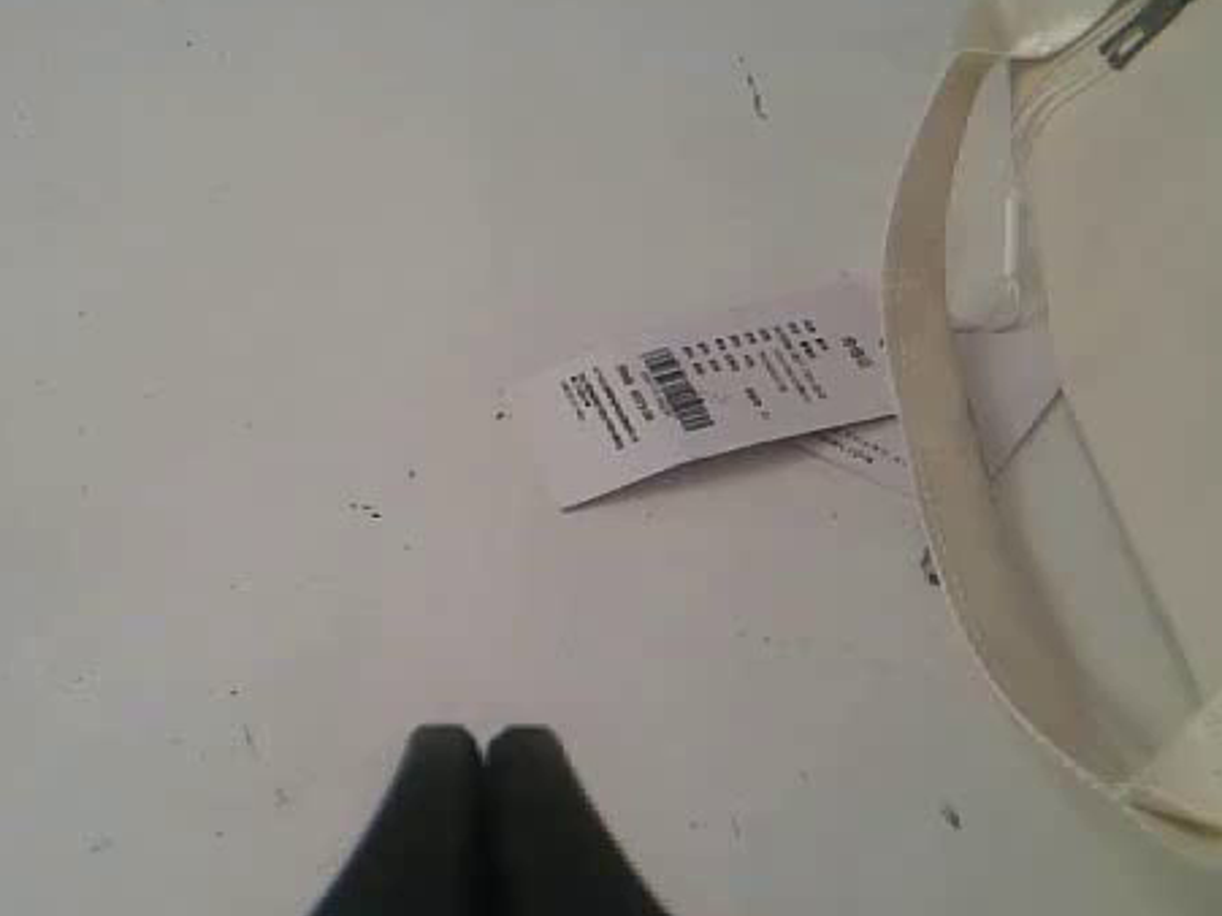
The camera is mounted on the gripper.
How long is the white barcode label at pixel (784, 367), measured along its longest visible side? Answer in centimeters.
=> 10.1 centimeters, roughly.
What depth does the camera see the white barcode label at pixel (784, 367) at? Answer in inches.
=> The depth is 14.1 inches.
